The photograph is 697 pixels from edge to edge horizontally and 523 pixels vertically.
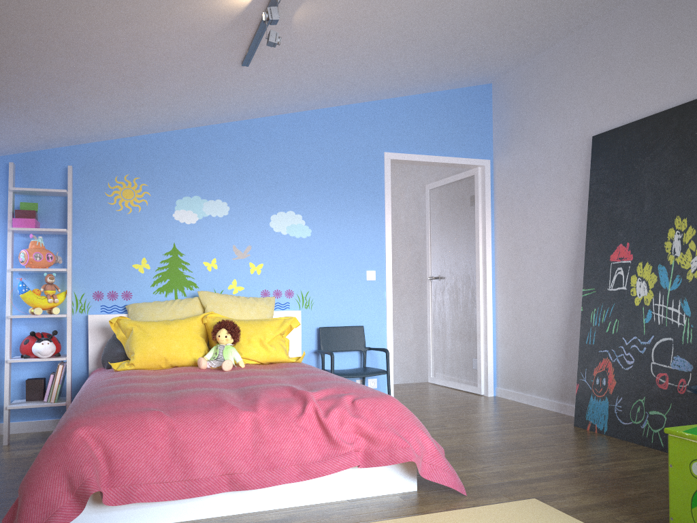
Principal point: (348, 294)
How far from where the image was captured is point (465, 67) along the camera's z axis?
469 cm

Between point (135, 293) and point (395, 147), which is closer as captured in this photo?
point (135, 293)

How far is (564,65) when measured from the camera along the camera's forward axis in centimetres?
453

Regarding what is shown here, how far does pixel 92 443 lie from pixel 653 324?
310 cm

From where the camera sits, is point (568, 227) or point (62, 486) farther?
point (568, 227)

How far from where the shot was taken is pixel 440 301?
20.0ft

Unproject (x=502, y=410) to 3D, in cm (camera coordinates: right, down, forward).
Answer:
(121, 91, 472)

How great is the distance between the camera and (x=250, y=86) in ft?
12.8

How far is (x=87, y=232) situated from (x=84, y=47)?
1.84 meters

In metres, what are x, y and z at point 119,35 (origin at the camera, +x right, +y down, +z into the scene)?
(-1.03, -1.16, 2.70)

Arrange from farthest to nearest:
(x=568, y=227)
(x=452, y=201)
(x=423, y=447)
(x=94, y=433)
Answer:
1. (x=452, y=201)
2. (x=568, y=227)
3. (x=423, y=447)
4. (x=94, y=433)

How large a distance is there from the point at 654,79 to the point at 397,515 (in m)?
3.09

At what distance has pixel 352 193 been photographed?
4992 millimetres

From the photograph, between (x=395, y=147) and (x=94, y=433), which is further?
(x=395, y=147)

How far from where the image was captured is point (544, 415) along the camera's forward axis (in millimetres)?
4544

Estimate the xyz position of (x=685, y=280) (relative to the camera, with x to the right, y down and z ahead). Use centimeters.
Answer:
(190, -8, 340)

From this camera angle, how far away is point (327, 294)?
16.1ft

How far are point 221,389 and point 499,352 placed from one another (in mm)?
3145

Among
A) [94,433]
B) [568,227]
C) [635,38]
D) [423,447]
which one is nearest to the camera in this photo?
[94,433]

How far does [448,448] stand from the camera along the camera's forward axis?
3.58 m

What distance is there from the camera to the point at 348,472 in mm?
2702

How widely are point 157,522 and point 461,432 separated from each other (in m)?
2.20

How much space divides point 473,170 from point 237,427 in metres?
3.80
